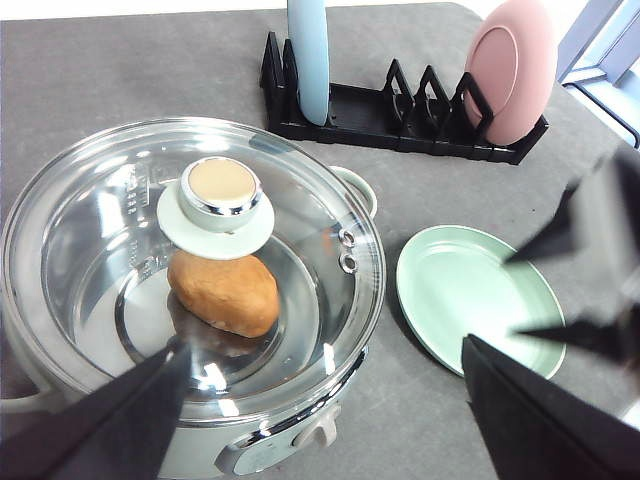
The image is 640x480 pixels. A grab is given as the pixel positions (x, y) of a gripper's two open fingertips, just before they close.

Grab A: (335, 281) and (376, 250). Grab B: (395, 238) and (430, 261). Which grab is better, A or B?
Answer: B

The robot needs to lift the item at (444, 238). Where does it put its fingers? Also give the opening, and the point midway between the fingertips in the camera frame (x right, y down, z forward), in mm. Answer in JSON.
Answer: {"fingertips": [[393, 247], [420, 266]], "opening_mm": 39, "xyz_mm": [87, 21, 536]}

